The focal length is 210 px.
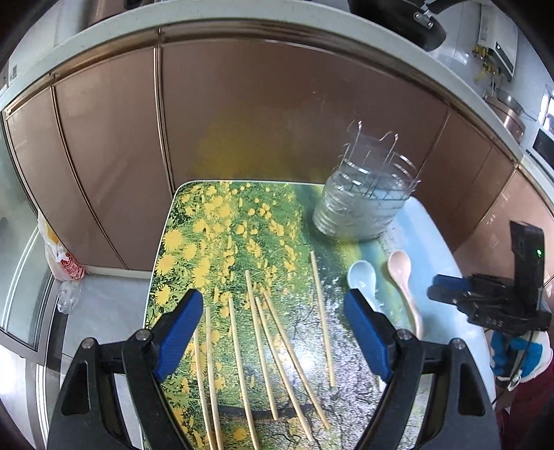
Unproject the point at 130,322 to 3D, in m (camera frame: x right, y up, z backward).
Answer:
(-0.520, -0.322, -0.587)

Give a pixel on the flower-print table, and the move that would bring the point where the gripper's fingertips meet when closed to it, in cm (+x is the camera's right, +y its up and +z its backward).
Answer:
(215, 225), offset (-9.4, 4.7, -20.0)

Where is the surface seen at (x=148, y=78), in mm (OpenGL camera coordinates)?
(-200, 247, -227)

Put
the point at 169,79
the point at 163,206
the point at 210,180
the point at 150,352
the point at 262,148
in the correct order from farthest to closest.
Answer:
the point at 163,206
the point at 210,180
the point at 262,148
the point at 169,79
the point at 150,352

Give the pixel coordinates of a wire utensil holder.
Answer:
(364, 197)

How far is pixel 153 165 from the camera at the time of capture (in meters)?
0.355

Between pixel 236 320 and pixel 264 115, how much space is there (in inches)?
12.23

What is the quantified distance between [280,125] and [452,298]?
1.171 feet

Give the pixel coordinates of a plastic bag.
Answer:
[65, 262]

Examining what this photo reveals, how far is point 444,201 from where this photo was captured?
0.513 m

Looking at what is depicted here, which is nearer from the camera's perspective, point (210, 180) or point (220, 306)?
point (220, 306)

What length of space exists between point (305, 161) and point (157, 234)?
0.412 metres

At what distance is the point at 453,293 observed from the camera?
0.165 metres

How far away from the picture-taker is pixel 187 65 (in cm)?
22.8

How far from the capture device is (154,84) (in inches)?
9.36

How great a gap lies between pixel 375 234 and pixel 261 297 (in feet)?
0.714

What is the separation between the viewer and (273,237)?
0.330 m

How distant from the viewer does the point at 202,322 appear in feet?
0.752

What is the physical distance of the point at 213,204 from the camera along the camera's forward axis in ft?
1.187

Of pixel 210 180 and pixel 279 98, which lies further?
pixel 210 180
